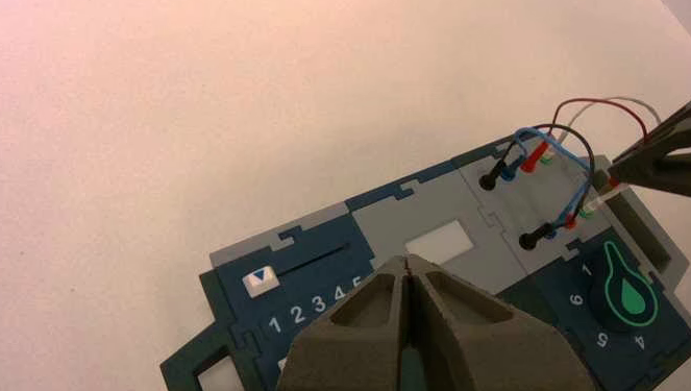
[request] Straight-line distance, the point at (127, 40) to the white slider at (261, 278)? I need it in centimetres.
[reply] Roughly 32.9 centimetres.
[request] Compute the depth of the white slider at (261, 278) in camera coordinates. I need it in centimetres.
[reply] Roughly 29.4 centimetres.
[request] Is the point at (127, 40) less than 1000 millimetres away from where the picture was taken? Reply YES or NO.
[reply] YES.
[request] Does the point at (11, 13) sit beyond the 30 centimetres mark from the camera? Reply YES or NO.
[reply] YES.
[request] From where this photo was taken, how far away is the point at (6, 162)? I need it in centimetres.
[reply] Roughly 39.5 centimetres.
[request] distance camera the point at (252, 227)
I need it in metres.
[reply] Roughly 0.403 metres.
